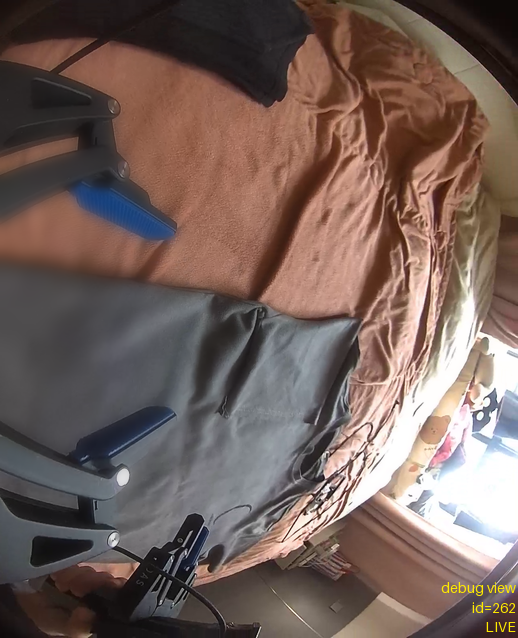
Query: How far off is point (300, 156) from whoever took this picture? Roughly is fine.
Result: 25 cm
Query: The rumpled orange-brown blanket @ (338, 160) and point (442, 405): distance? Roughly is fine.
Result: 147 cm
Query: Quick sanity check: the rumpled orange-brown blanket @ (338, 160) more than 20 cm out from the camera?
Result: Yes
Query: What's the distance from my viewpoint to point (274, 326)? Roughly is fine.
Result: 29 cm
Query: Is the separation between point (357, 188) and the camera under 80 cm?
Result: Yes
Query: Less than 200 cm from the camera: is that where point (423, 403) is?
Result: Yes
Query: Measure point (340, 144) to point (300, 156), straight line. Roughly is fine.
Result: 9 cm
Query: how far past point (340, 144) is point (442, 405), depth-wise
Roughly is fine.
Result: 74 cm
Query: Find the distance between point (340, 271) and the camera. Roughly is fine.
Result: 35 cm
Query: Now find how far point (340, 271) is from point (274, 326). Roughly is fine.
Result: 15 cm
